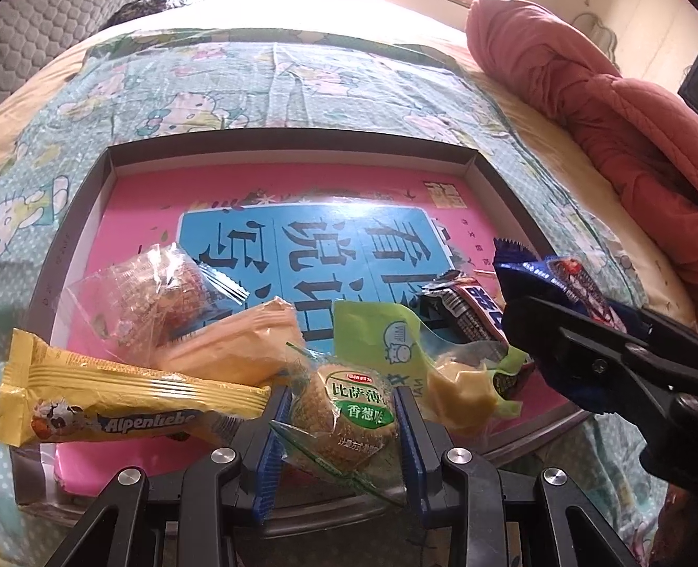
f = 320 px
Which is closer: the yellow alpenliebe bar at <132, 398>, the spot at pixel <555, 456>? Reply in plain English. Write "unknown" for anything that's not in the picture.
The yellow alpenliebe bar at <132, 398> is the nearer one.
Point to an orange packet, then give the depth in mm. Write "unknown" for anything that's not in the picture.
<236, 346>, 118 millimeters
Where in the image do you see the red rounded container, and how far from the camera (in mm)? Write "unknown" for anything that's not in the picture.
unknown
